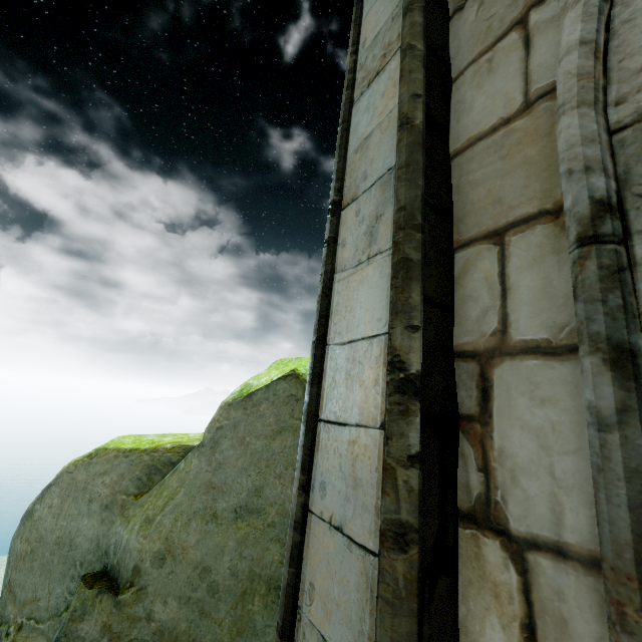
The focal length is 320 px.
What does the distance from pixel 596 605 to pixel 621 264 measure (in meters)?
0.64

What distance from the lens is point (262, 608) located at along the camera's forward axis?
2.23m

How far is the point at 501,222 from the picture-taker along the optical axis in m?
0.94

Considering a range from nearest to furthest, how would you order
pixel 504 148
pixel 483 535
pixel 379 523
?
pixel 483 535, pixel 379 523, pixel 504 148

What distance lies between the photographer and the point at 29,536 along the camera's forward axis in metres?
3.38

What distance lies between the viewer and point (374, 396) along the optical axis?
101cm

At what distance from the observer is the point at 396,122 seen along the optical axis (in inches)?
49.6

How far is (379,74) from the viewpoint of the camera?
148cm

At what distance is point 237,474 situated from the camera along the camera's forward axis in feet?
9.08

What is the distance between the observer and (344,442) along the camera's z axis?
1.09 metres

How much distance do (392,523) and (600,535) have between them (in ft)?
1.34

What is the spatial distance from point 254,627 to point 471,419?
2414mm

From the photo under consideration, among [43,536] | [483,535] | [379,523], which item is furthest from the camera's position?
[43,536]

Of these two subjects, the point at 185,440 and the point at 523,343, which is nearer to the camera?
the point at 523,343

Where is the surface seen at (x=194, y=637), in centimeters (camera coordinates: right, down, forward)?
(-90, 225, 228)

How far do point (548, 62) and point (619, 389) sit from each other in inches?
36.6

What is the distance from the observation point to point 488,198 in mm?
991

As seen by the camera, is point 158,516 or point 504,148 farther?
point 158,516

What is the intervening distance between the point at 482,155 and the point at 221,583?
3107 mm

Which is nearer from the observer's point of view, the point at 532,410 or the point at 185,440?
the point at 532,410

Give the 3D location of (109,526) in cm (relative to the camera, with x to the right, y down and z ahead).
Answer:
(-210, 204, 319)

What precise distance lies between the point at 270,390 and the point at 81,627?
2252mm

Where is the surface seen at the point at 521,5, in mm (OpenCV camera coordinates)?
(653, -1030, 1048)
